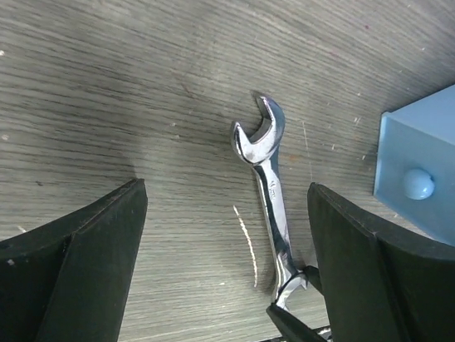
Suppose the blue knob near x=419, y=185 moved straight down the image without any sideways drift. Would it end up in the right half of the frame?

yes

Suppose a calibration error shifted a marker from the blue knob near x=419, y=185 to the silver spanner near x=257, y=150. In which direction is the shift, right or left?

left

